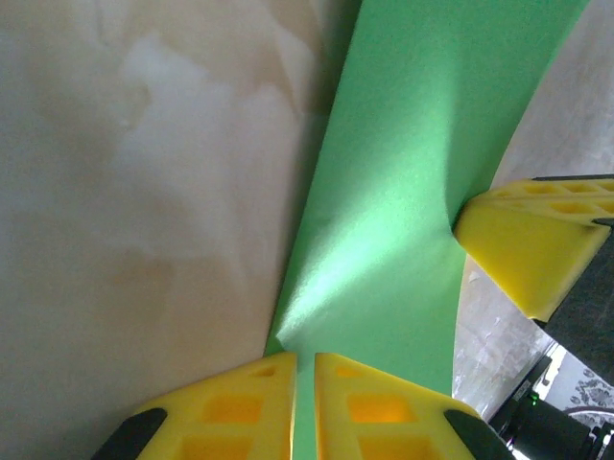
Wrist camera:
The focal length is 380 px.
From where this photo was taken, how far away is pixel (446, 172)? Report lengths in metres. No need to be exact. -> 0.11
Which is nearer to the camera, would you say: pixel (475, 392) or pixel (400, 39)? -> pixel (400, 39)
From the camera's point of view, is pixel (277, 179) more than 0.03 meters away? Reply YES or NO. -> YES
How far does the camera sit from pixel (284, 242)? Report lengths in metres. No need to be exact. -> 0.08
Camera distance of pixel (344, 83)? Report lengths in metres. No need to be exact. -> 0.07
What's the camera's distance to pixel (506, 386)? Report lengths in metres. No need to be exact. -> 0.35
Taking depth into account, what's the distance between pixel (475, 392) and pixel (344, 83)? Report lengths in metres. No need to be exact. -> 0.26
